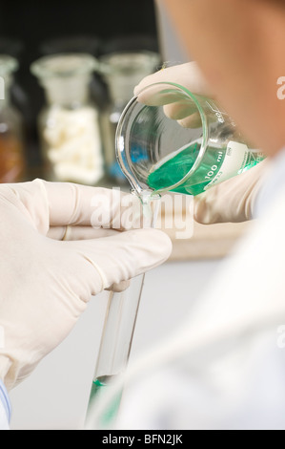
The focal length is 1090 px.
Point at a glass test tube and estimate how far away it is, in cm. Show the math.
Position in the image: (117, 336)
Edge pixels: (96, 428), (148, 195)
Size in pixels = sqrt((148 - 96)^2 + (428 - 195)^2) = 239 px
Physical size ≈ 11.9 cm
Distance from the camera = focal length * physical size / size in pixels = 1090 * 11.9 / 239 = 54.3 cm
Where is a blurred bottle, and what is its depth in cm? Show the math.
Position in the image: (120, 96)
Edge pixels: (109, 176), (130, 51)
Size in pixels = sqrt((130 - 109)^2 + (176 - 51)^2) = 127 px
Physical size ≈ 11.3 cm
Distance from the camera = focal length * physical size / size in pixels = 1090 * 11.3 / 127 = 97.0 cm
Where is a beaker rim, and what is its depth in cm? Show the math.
Position in the image: (121, 141)
Edge pixels: (131, 184), (193, 94)
Size in pixels = sqrt((193 - 131)^2 + (184 - 94)^2) = 109 px
Physical size ≈ 5.4 cm
Distance from the camera = focal length * physical size / size in pixels = 1090 * 5.4 / 109 = 54.0 cm
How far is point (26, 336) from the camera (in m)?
0.524
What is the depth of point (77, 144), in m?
0.939
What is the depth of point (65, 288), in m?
0.528
